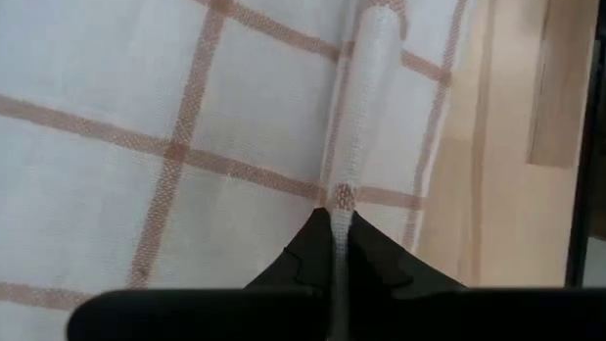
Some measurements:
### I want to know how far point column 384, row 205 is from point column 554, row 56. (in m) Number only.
0.151

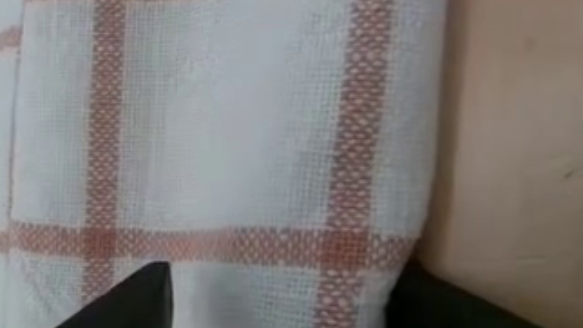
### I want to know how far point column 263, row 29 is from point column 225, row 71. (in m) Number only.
0.011

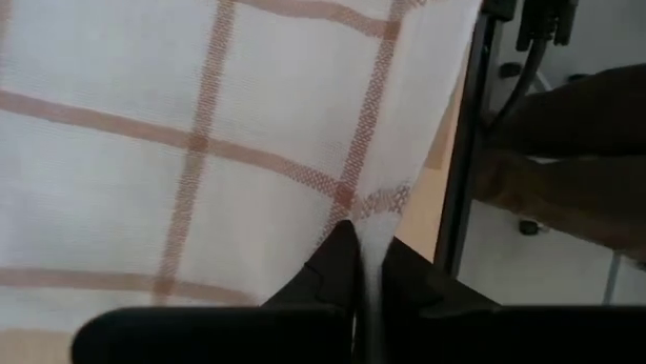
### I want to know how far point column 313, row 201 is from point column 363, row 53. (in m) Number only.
0.069

